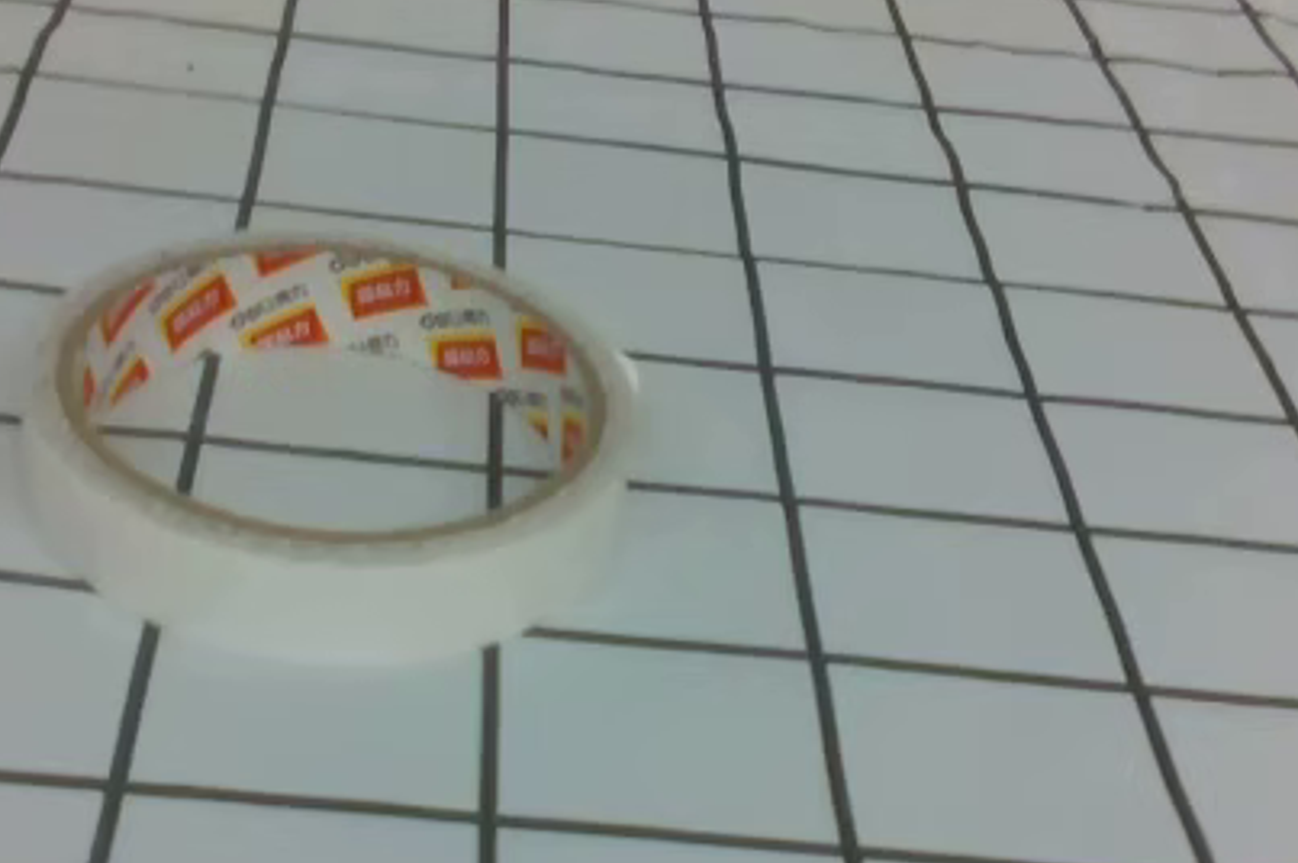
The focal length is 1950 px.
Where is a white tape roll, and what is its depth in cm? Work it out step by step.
Position in the image: (262, 587)
Opposite edges: (40, 382), (614, 515)
Size in the image = √((614 − 40)² + (515 − 382)²) = 589 px
Real size ≈ 8.3 cm
Depth = focal length × real size / size in the image = 1950 × 8.3 / 589 = 27.5 cm
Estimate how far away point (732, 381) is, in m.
0.33
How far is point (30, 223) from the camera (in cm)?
34.8
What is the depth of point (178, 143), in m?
0.37
